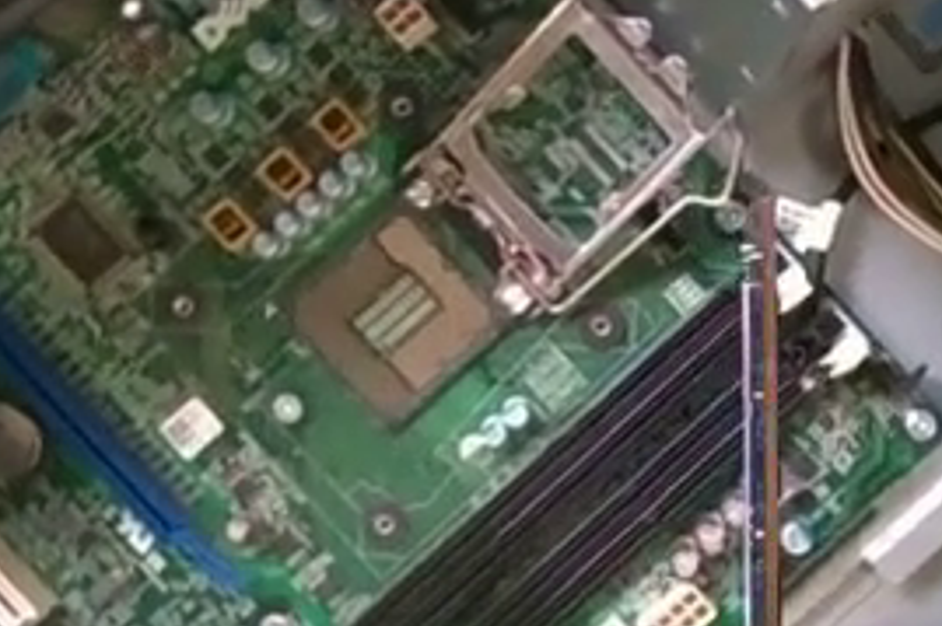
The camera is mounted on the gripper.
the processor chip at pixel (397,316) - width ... 4.2 centimetres
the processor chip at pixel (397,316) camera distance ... 35.1 centimetres
